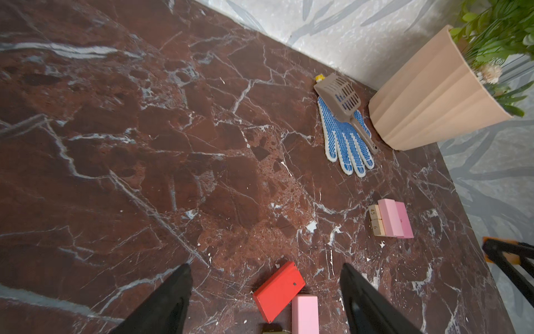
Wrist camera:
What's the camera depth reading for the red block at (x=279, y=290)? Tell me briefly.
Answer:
That's 21.5 cm.
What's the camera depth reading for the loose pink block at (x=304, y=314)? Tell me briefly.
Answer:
That's 21.8 cm.
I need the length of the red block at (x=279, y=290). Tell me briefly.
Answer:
around 6.1 cm
